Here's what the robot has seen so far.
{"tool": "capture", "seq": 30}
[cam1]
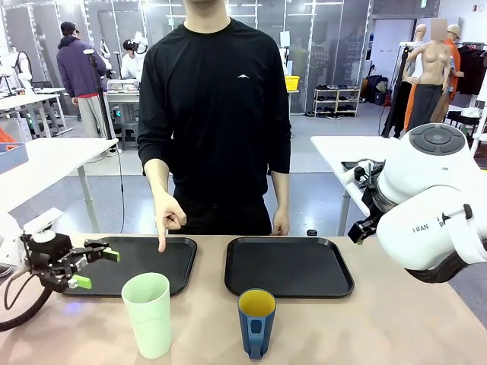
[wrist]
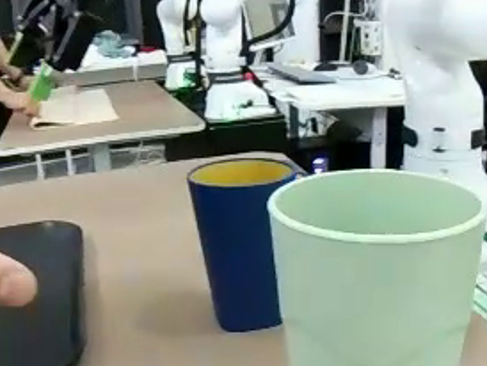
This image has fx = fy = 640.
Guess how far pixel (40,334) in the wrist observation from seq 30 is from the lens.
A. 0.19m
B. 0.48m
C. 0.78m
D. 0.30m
B. 0.48m
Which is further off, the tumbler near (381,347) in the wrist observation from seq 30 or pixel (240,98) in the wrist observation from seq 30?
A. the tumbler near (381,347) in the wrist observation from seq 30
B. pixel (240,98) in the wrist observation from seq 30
B. pixel (240,98) in the wrist observation from seq 30
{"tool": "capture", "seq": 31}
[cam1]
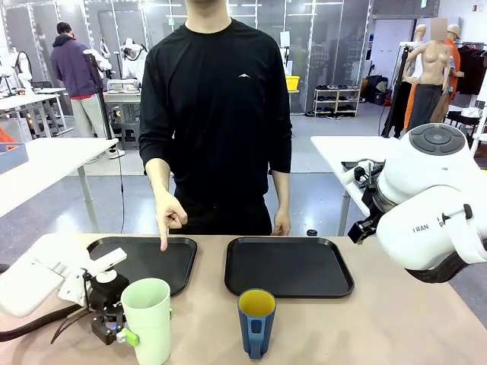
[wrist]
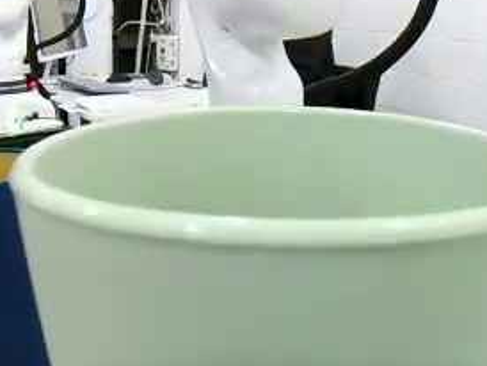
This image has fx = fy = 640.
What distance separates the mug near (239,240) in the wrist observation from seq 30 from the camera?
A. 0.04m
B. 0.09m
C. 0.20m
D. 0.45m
D. 0.45m
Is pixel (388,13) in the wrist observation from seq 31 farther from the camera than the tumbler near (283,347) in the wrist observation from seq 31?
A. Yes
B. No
A. Yes
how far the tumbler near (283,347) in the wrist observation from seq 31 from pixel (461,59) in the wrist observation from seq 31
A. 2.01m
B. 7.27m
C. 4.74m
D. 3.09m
D. 3.09m
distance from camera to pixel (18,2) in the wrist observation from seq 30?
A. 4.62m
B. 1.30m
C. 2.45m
A. 4.62m
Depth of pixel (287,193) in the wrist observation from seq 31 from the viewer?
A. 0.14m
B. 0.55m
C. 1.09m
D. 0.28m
A. 0.14m
